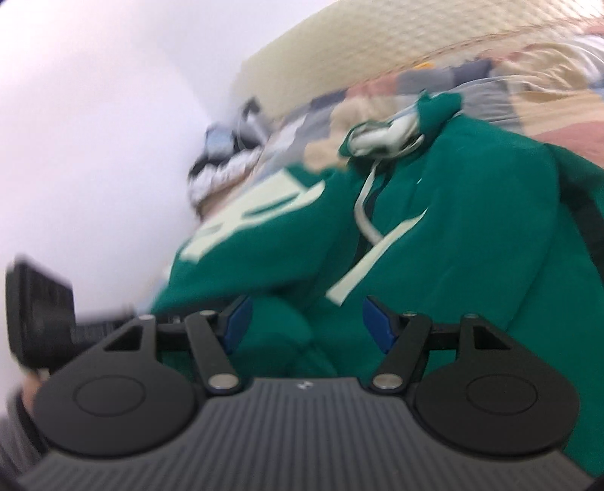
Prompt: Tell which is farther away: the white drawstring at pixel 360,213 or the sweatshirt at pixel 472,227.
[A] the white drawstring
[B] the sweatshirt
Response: A

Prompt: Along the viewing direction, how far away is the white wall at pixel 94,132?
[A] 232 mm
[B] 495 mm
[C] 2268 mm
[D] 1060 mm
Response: D

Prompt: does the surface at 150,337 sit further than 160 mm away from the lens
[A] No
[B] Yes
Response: A

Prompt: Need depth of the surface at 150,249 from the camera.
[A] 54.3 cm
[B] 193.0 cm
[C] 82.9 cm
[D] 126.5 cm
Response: D

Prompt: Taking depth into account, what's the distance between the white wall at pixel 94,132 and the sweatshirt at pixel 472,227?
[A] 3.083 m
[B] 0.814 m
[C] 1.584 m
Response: C

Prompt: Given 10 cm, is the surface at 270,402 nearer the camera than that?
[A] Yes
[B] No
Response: A

